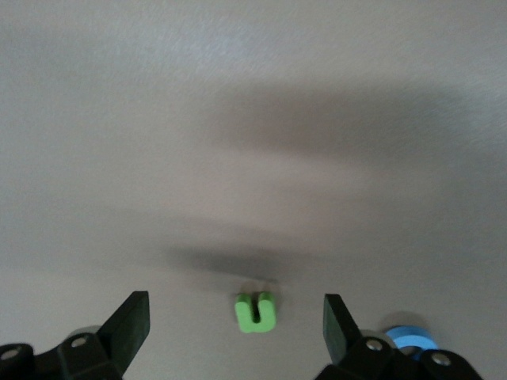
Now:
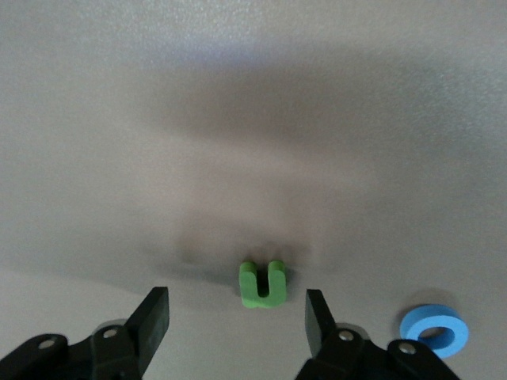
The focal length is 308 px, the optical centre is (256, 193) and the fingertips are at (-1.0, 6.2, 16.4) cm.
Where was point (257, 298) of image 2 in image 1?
[252, 323]
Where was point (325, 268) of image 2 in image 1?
[311, 285]
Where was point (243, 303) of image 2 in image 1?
[240, 329]
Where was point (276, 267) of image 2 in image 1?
[265, 297]
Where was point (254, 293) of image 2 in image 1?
[249, 320]
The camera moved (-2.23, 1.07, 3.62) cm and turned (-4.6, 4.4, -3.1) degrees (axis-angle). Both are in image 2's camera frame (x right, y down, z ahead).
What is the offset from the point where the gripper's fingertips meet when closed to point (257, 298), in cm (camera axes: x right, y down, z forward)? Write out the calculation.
In image 1: (252, 323)
Lens distortion: small
Without the rotation = (252, 323) rotated by (4.6, -4.4, 3.1) degrees = (223, 294)
Parallax in x = 223 − 257 = -34 px
Pixels from centre = 223 − 256 = -33 px
Depth = (focal length × move right − pixels from centre × move ahead) ÷ parallax = (308 × (-2.23) − (-33) × 3.62) ÷ (-34) = (-686.84 − (-119.46)) ÷ (-34) = -567.38 ÷ (-34) = 16.7 cm
Right of the camera = (x − centre x) × depth ÷ focal length = (257 − 256) × 16.7 ÷ 308 = 0.1 cm
Down from the camera = (y − centre y) × depth ÷ focal length = (298 − 193) × 16.7 ÷ 308 = 5.7 cm
From the fingertips = (right, down, depth) − fingertips = (0.1, 5.7, 16.7) − (-1.0, 6.2, 16.4) = (1.1, -0.5, 0.3) cm
Would the fingertips close on that exact spot? yes
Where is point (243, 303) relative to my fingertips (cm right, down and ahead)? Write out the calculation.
In image 1: (240, 329)
Lens distortion: small
Without the rotation = (240, 329) rotated by (4.6, -4.4, 3.1) degrees = (210, 300)
Parallax in x = 210 − 243 = -33 px
Pixels from centre = 210 − 256 = -46 px
Depth = (focal length × move right − pixels from centre × move ahead) ÷ parallax = (308 × (-2.23) − (-46) × 3.62) ÷ (-33) = (-686.84 − (-166.52)) ÷ (-33) = -520.32 ÷ (-33) = 15.8 cm
Right of the camera = (x − centre x) × depth ÷ focal length = (243 − 256) × 15.8 ÷ 308 = -0.7 cm
Down from the camera = (y − centre y) × depth ÷ focal length = (303 − 193) × 15.8 ÷ 308 = 5.6 cm
From the fingertips = (right, down, depth) − fingertips = (-0.7, 5.6, 15.8) − (-1.0, 6.2, 16.4) = (0.3, -0.6, -0.6) cm
Would the fingertips close on that exact spot? yes
